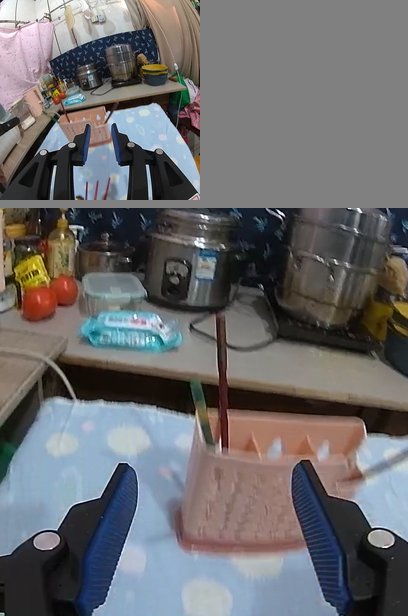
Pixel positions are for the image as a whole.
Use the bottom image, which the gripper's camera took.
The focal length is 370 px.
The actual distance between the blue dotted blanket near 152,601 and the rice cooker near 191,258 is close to 29.9 inches.
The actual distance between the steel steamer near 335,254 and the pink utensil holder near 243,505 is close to 25.9 inches.
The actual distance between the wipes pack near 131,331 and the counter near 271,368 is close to 11.4 inches.
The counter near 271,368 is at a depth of 29.2 inches.
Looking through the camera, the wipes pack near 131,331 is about 27.9 inches away.
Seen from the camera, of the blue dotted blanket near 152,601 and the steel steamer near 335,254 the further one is the steel steamer.
